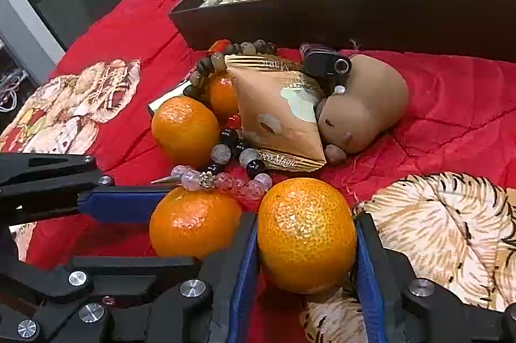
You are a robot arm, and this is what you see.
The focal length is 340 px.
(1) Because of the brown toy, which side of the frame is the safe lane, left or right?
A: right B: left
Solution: B
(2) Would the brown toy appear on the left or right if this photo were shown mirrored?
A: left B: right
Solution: A
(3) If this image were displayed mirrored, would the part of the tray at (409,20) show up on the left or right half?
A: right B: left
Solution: B
